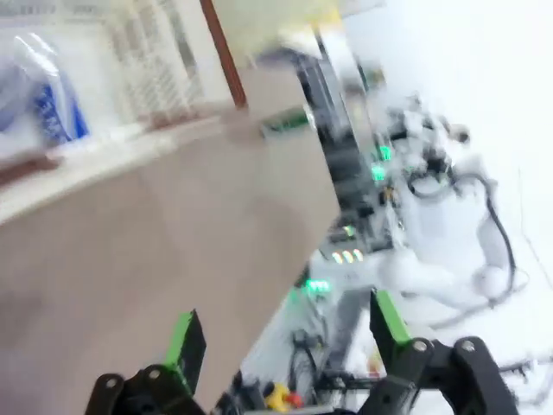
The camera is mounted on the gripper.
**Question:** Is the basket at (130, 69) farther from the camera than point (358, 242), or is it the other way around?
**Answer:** Point (358, 242).

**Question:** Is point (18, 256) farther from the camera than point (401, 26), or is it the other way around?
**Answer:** Point (401, 26).

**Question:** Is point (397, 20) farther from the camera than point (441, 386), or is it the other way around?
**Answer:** Point (397, 20).

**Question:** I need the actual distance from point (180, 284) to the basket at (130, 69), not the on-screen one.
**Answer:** 0.326 meters.

